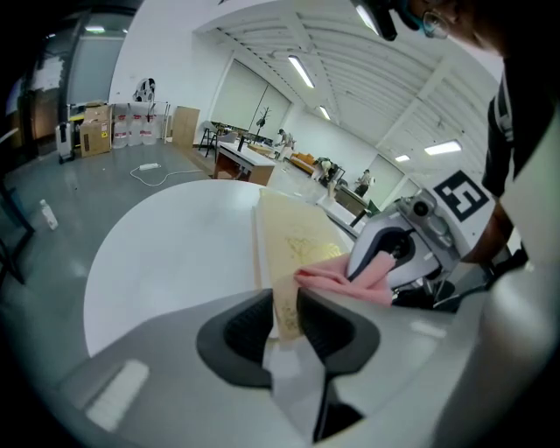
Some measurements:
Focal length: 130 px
- cloth position in the image: (346, 283)
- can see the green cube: NO
